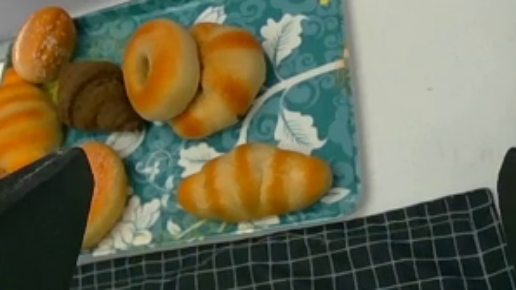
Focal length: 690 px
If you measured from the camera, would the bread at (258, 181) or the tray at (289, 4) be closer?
The bread.
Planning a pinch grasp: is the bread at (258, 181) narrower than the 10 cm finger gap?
Yes.
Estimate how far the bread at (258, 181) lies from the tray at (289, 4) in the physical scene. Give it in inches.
7.7 in.
